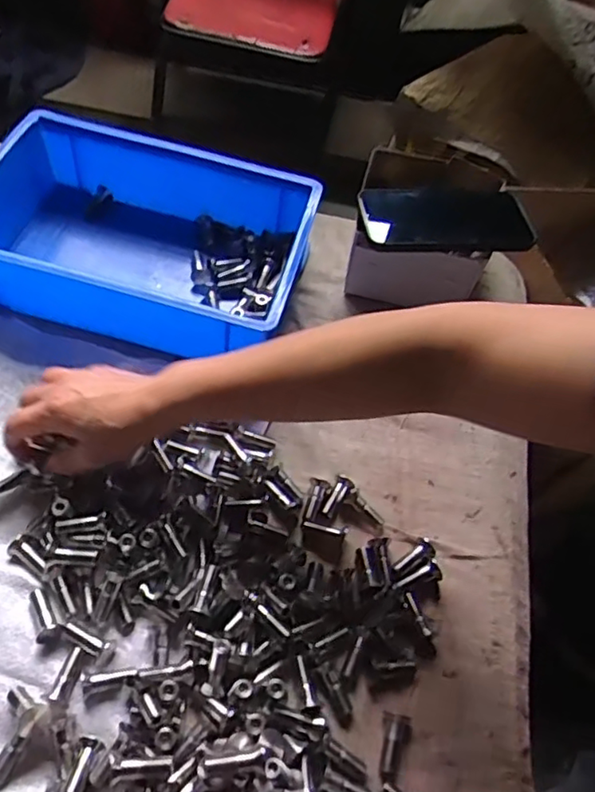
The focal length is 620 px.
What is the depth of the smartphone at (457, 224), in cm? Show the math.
Edges: (360, 216), (528, 223)
True span across the view ~ 15.5 cm
Span in the image = sqrt((528 - 360)**2 + (223 - 216)**2) = 168 px
Distance from the camera = focal length * true span / span in the image = 620 * 15.5 / 168 = 57.2 cm
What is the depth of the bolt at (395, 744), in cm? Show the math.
Edges: (398, 714), (392, 786)
True span across the view ~ 4.7 cm
Span in the image = sqrt((398 - 392)**2 + (786 - 714)**2) = 72 px
Distance from the camera = focal length * true span / span in the image = 620 * 4.7 / 72 = 40.5 cm
